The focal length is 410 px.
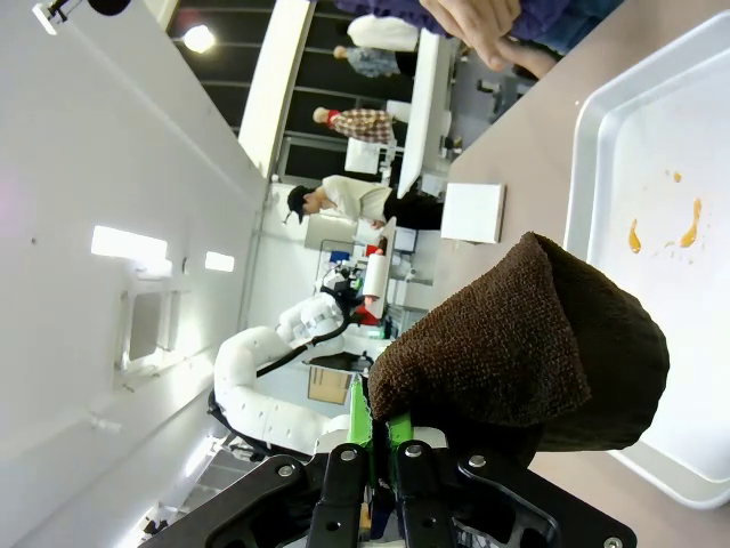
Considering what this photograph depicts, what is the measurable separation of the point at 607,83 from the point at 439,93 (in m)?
1.706

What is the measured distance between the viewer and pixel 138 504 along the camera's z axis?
2.780 meters

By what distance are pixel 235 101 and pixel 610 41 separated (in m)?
5.878

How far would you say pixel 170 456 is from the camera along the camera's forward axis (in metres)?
3.546

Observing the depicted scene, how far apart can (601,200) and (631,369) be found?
34.7cm

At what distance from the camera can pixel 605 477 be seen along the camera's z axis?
0.311 meters

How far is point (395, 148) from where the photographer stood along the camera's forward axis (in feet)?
15.818

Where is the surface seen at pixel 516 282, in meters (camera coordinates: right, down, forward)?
(0.045, 0.000, 0.119)

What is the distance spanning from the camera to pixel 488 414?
0.113 metres

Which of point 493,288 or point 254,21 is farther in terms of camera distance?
point 254,21

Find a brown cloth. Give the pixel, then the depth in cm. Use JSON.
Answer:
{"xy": [514, 341], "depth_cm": 11.3}

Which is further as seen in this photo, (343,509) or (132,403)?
(132,403)

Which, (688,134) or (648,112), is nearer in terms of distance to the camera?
(688,134)

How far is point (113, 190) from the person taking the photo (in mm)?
2209

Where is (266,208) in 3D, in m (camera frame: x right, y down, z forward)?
(-1.501, -1.117, 6.138)

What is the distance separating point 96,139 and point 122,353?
1.466 meters

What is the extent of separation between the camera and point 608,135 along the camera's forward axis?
0.391 metres

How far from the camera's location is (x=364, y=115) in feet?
13.879
